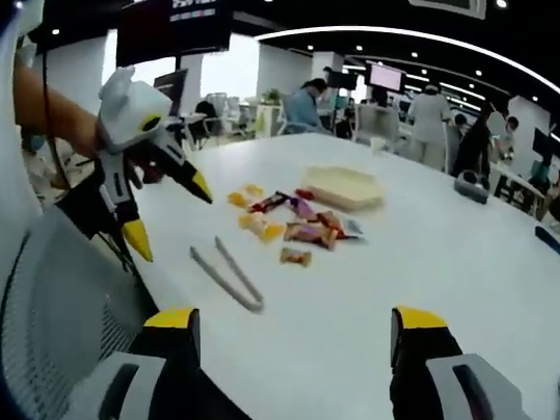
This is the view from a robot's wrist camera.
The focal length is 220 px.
The front-to-back separation from the spot at <165, 259> back to the spot at <259, 151> is 53.0 centimeters.
The spot at <188, 90> has a depth from the camera of 384.8 centimeters.
From the lens, the spot at <363, 338> is about 20.6 centimeters away.
The actual distance between the spot at <363, 338> and the spot at <259, 151> is close to 74.6 centimeters.
A straight line from the spot at <188, 90> to the spot at <165, 259> would be 472.3 centimeters long.
